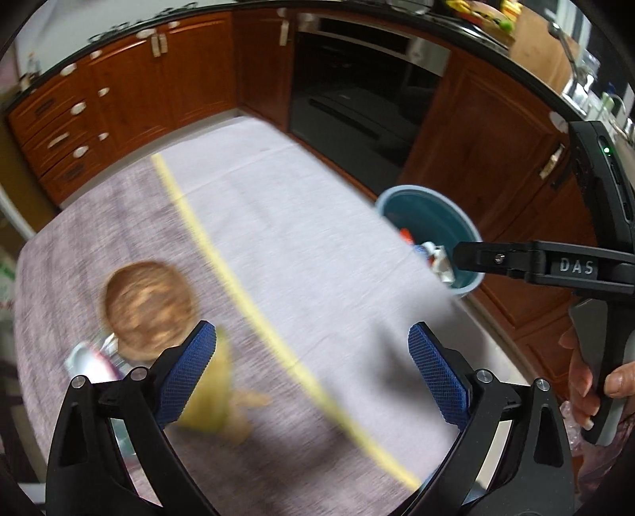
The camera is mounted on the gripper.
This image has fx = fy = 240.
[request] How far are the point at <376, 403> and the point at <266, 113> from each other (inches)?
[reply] 51.2 in.
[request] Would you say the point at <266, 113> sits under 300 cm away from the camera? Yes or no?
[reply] Yes.
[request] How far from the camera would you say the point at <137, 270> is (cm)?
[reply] 20.6 cm.
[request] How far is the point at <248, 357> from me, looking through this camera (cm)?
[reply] 20.3 cm.
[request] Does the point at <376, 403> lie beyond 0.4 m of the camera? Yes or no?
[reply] No.
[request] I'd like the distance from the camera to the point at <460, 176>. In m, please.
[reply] 0.567 m.
